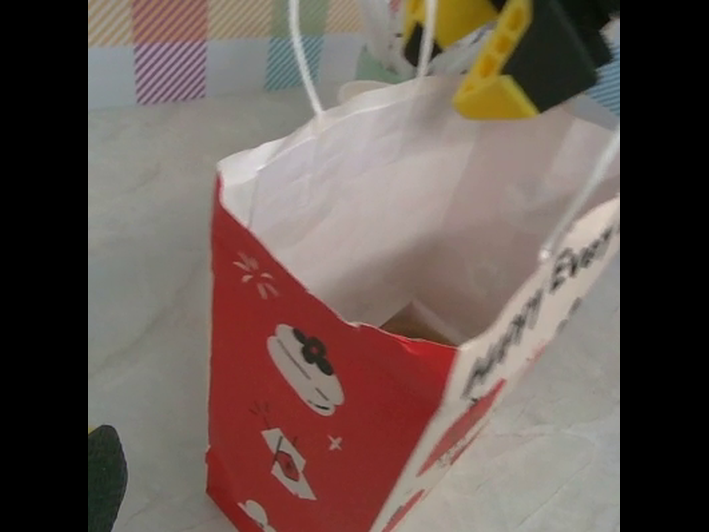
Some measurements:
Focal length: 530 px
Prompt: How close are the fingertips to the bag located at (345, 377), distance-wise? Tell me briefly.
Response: About 9.0 cm.

